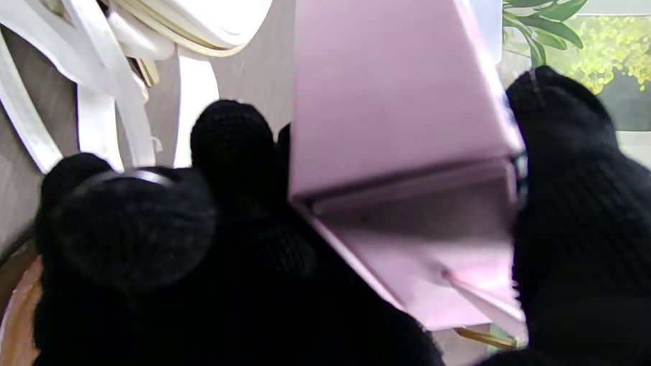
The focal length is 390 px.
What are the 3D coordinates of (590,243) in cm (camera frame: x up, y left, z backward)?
(-0.9, -4.0, -6.4)

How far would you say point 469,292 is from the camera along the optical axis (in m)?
0.093

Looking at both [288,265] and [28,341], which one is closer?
[288,265]

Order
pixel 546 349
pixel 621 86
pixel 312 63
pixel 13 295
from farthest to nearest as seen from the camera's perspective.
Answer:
pixel 621 86 > pixel 13 295 > pixel 312 63 > pixel 546 349

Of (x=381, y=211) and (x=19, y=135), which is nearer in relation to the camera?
(x=381, y=211)

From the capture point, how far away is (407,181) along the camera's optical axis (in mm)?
67

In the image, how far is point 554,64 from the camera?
630 mm

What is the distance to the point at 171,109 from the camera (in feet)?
0.789

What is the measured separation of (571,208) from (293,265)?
0.151 feet

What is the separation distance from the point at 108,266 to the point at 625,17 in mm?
771

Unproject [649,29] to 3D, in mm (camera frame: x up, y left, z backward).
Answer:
(220, -461, -601)

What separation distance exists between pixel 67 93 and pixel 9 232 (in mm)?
69

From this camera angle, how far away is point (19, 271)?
0.154 metres

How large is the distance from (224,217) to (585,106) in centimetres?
7.2

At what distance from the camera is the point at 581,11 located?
628mm

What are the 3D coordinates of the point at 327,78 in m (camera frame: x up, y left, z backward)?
(0.022, 0.000, -0.081)

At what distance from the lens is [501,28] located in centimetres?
64.7

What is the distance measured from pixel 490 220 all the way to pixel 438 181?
0.052ft

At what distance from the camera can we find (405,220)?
0.074 m

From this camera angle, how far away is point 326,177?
7.0 centimetres

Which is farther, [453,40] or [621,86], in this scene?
[621,86]

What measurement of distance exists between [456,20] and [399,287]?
5.8cm

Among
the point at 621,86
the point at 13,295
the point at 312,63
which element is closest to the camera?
the point at 312,63
